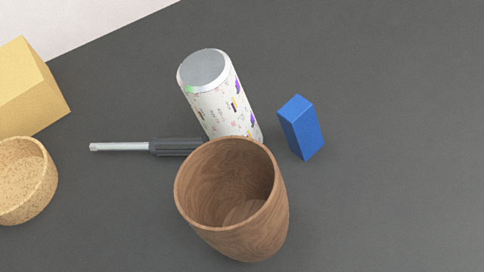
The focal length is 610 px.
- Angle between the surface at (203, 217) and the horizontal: 82 degrees
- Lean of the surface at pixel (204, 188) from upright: 6 degrees
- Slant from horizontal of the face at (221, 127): 90 degrees
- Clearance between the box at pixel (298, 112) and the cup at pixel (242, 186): 4.4cm
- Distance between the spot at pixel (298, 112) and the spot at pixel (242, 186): 9.4cm
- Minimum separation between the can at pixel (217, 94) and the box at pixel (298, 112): 3.2cm
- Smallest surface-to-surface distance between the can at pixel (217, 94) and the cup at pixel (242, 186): 3.2cm
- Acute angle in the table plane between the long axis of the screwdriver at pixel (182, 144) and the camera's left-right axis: 9 degrees
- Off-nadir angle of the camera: 37 degrees
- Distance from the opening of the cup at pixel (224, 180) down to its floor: 9.7cm
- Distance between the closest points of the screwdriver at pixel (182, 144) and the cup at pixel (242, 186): 6.5cm
